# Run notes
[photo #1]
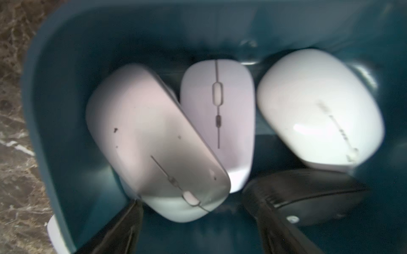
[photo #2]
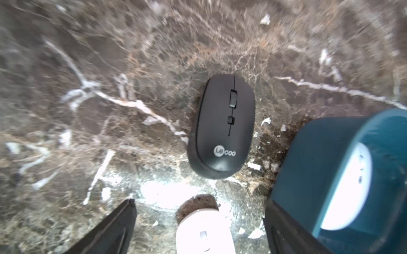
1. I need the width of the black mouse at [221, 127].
The real width of the black mouse at [221, 127] is roughly 5.5 cm.
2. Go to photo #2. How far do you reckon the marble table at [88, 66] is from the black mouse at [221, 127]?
Taking depth into account, the marble table at [88, 66] and the black mouse at [221, 127] are 12.6 cm apart.
